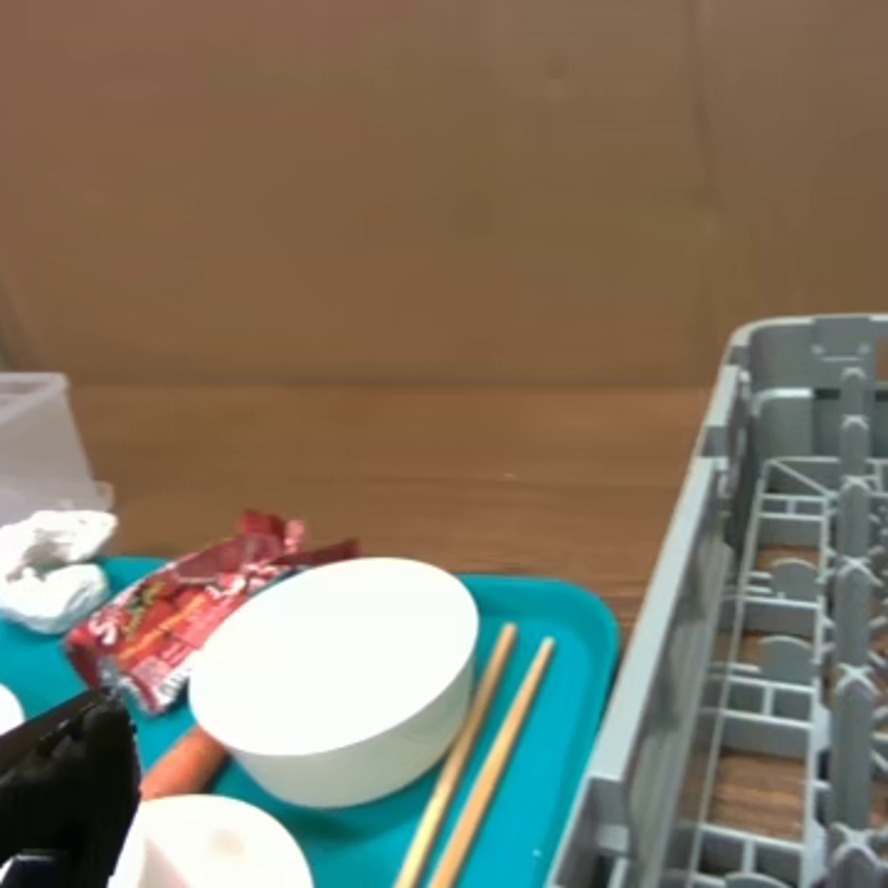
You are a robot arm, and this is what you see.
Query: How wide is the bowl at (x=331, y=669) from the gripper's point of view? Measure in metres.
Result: The breadth of the bowl at (x=331, y=669) is about 0.115 meters.
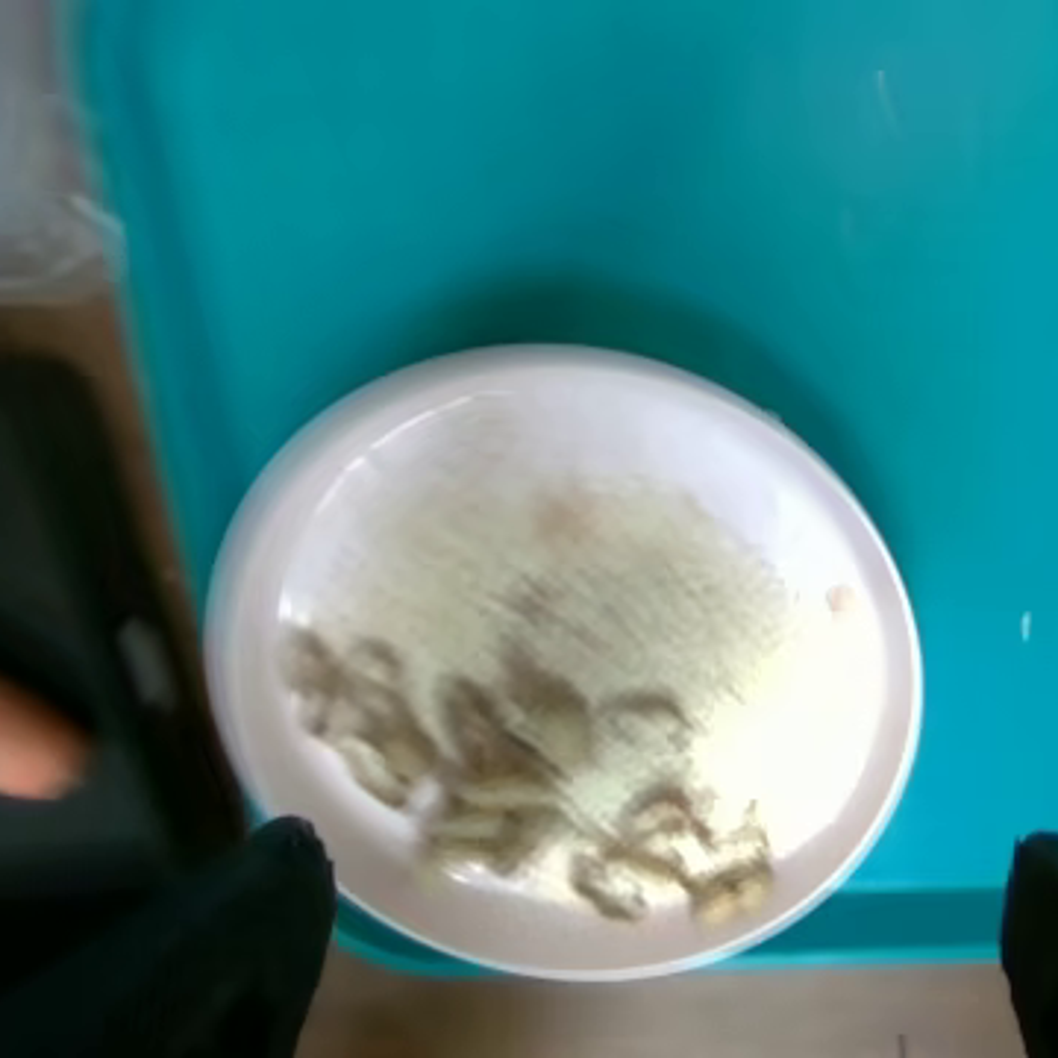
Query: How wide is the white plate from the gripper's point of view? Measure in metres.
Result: The breadth of the white plate is about 0.189 meters.
